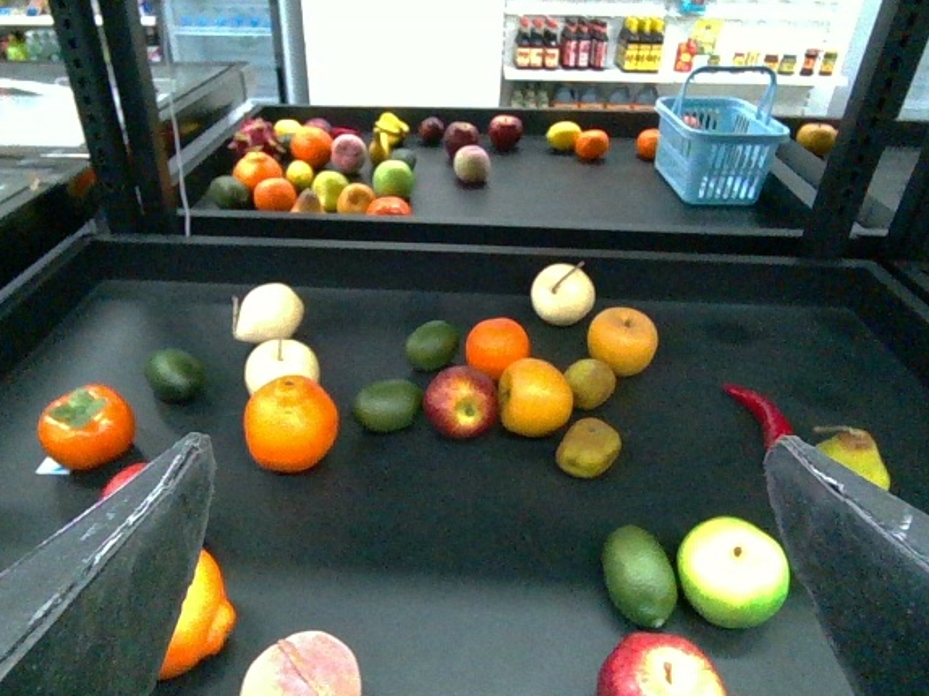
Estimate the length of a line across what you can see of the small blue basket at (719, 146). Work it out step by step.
Physical size ≈ 28.7 cm
Edge pixels: (659, 135), (789, 135)
Apparent size = 789 - 659 = 130 px
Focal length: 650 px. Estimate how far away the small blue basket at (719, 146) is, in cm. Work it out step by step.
Depth = focal length * physical size / apparent size = 650 * 28.7 / 130 = 143.5 cm
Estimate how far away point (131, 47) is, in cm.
89.0
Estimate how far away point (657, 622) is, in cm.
50.5
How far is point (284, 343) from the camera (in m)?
0.741
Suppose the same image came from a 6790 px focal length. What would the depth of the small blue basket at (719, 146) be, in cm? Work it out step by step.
Depth = focal length * physical size / apparent size = 6790 * 28.7 / 130 = 1499.0 cm
